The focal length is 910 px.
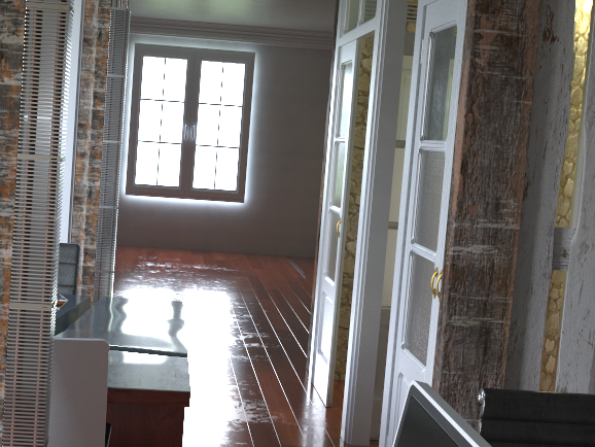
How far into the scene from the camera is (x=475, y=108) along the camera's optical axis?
8.00 feet

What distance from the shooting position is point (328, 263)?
5796 millimetres

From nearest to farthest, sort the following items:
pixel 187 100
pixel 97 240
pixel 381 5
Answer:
pixel 381 5
pixel 97 240
pixel 187 100

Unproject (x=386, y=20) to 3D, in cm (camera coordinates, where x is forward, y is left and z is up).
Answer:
(468, -45, 104)

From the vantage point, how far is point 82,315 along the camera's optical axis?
4344mm

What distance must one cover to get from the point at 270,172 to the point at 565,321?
9.75 meters

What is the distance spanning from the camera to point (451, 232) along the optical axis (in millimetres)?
2484

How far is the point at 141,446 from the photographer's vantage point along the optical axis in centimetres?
370

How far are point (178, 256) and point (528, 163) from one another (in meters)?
9.12

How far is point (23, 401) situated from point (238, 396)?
322 centimetres

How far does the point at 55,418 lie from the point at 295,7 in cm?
769

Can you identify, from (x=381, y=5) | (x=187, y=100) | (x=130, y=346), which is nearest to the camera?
(x=130, y=346)

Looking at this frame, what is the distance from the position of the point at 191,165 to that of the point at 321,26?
2451 millimetres

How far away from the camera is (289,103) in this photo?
39.9ft

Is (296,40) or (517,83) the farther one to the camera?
(296,40)

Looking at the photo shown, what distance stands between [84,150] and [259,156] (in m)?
6.80

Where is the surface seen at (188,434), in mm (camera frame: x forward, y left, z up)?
(4781, 572, -1106)

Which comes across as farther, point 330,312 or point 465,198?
point 330,312

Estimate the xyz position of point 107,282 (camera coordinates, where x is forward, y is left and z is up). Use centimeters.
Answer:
(551, 116, -36)

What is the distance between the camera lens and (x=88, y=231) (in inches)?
216

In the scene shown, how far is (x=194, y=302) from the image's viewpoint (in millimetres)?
8461

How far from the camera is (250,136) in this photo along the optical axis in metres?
12.1

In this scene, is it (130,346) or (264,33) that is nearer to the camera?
(130,346)
